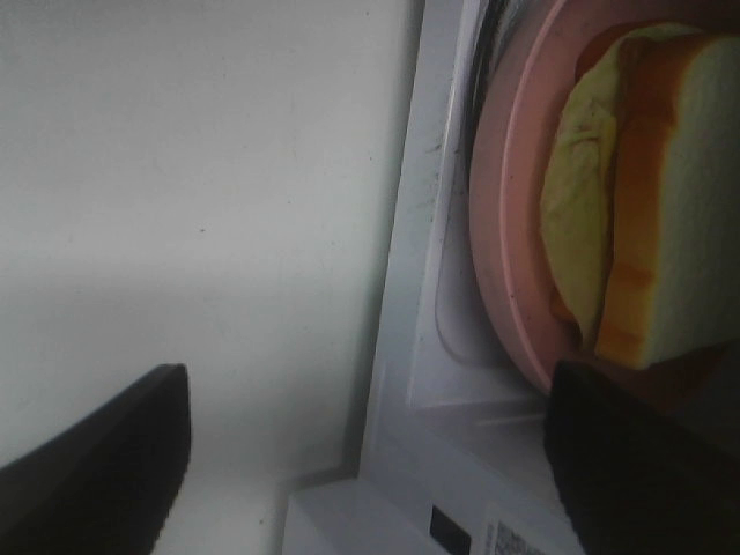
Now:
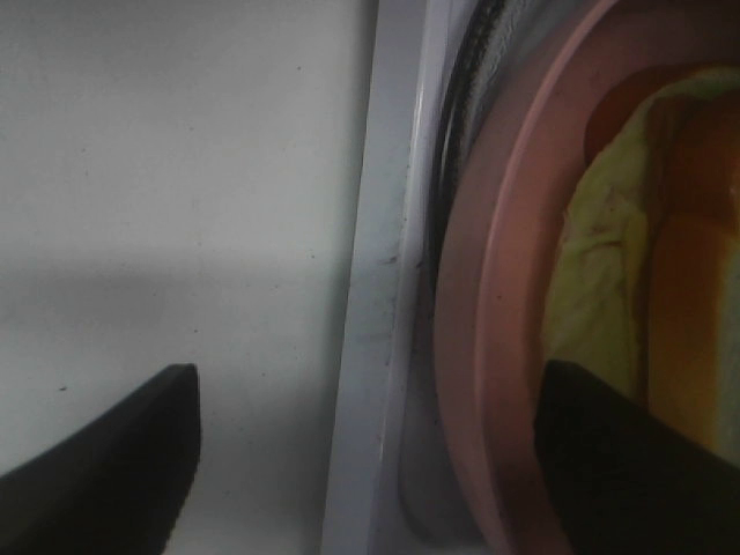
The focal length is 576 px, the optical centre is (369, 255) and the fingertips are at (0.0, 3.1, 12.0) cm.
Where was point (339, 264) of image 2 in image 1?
[392, 161]
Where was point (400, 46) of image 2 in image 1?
out of view
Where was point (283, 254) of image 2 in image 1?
[351, 152]
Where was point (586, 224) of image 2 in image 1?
[574, 124]
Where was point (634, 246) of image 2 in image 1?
[606, 141]
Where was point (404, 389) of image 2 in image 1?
[442, 241]
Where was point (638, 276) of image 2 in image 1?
[609, 163]
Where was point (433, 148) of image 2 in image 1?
[469, 68]
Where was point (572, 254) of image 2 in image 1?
[564, 145]
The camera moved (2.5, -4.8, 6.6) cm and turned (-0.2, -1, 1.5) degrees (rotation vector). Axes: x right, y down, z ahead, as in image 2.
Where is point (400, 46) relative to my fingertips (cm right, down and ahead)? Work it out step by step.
Same point in image 1: out of view, so can't triangulate
Depth: about 16.8 cm
Right of the camera = (x - centre x) * depth / focal length = (400 - 369) * 16.8 / 576 = 0.9 cm
Down from the camera = (y - centre y) * depth / focal length = (46 - 255) * 16.8 / 576 = -6.1 cm
Offset = (right, down, depth) - fingertips = (0.9, -6.1, 16.8) - (0.0, 3.1, 12.0) = (0.9, -9.2, 4.8) cm
Between the fingers? no
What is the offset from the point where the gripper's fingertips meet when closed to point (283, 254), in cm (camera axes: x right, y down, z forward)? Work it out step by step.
Same point in image 1: (351, 152)
Lens distortion: small
With the camera's turn undone = (351, 152) rotated by (0.2, 1, -1.5) degrees = (358, 150)
Parallax in y = 150 - 254 = -104 px
Pixels from centre = 150 - 255 = -105 px
Depth = (focal length * move down - pixels from centre * move ahead) / parallax = (576 * (-4.8) - (-105) * 6.6) / (-104) = (-2764.8 - (-693)) / (-104) = -2071.8 / (-104) = 19.9 cm
Right of the camera = (x - centre x) * depth / focal length = (283 - 369) * 19.9 / 576 = -3.0 cm
Down from the camera = (y - centre y) * depth / focal length = (254 - 255) * 19.9 / 576 = 0.0 cm
Offset = (right, down, depth) - fingertips = (-3.0, 0.0, 19.9) - (0.0, 3.1, 12.0) = (-3.0, -3.1, 7.9) cm
Between the fingers? no
